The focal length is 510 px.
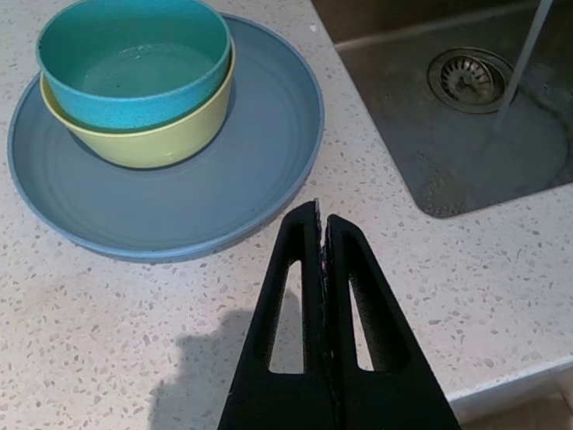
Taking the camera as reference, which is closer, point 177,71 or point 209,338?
point 209,338

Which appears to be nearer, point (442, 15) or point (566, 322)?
point (566, 322)

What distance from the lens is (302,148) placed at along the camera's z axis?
31.8 centimetres

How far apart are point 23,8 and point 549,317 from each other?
1.436 ft

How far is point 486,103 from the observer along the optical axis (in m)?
0.665

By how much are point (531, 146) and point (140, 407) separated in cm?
56.3

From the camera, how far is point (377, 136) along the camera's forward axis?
0.349m

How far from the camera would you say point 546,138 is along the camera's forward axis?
25.06 inches

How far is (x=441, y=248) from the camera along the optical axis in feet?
0.997

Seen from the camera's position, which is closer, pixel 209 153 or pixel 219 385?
pixel 219 385

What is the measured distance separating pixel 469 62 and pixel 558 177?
0.200m

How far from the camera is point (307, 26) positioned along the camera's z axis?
40.9 centimetres

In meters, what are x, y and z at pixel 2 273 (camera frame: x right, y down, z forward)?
(-0.165, 0.034, 0.286)

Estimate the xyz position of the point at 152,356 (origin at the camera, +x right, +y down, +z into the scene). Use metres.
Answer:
(-0.072, 0.075, 0.263)

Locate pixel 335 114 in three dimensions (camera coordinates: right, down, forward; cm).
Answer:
(3.3, -7.0, 35.9)

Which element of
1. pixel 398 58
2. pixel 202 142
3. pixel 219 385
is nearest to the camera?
pixel 219 385

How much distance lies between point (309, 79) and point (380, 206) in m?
0.096

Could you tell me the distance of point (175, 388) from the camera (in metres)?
0.254

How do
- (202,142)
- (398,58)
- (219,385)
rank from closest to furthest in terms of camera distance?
(219,385) → (202,142) → (398,58)

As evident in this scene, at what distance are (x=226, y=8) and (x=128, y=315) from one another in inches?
10.39

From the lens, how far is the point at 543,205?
1.053 ft

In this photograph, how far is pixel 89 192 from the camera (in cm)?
30.6

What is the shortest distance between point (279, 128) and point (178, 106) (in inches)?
2.96
